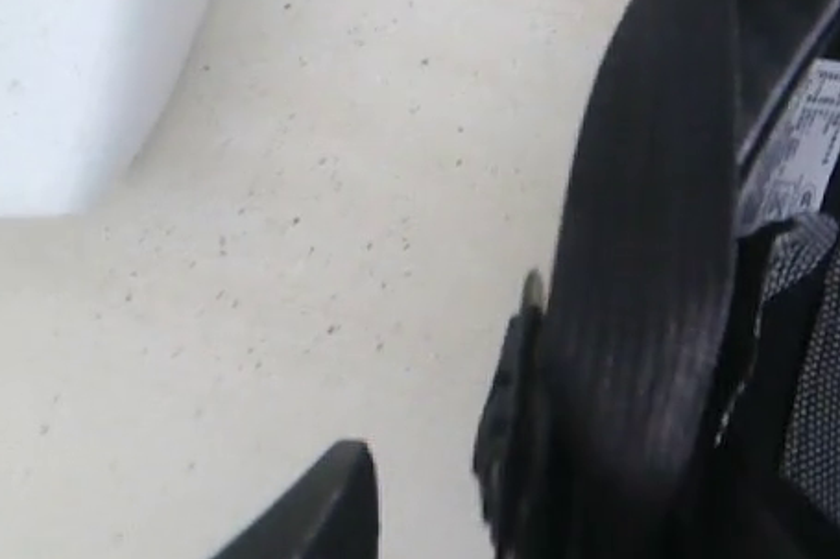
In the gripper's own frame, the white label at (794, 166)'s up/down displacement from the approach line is 1.9 centimeters up.
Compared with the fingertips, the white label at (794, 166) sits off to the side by 5.8 centimeters right.
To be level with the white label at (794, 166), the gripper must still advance 10.3 centimeters.
